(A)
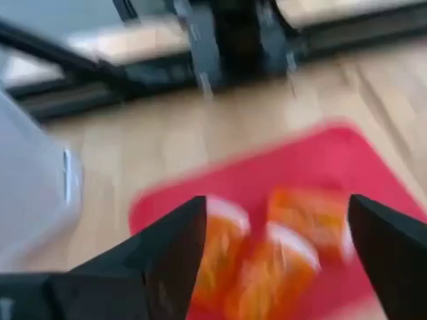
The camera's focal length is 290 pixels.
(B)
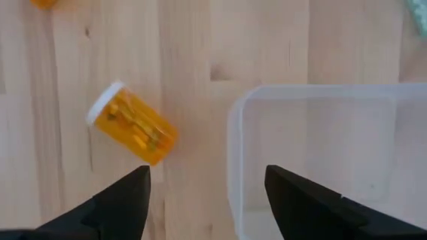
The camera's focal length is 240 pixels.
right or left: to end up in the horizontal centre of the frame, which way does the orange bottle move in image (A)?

left

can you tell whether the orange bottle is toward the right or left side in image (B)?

left

